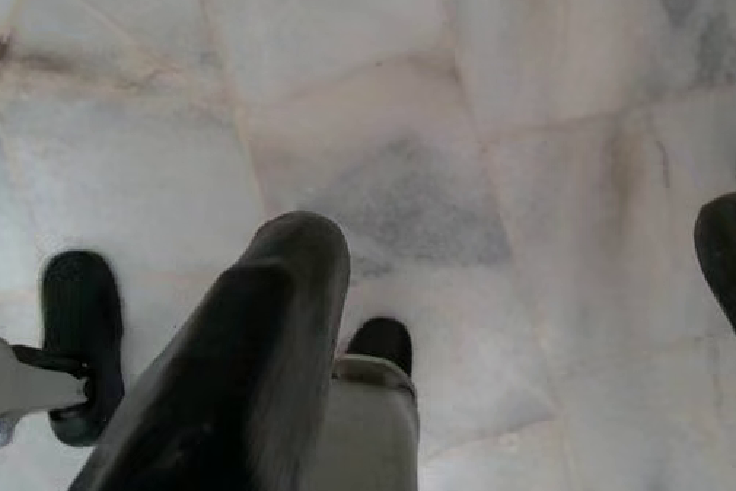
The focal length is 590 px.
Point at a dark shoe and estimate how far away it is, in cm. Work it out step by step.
Location: (384, 338)
Opposite edges: (358, 332), (411, 351)
Size in pixels = √((411 - 358)² + (351 - 332)²) = 56 px
True size ≈ 5.9 cm
Distance from the camera = focal length · true size / size in pixels = 590 · 5.9 / 56 = 62.2 cm
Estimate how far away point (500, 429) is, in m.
0.64
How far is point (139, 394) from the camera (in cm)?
6.1
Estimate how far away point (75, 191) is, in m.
0.63
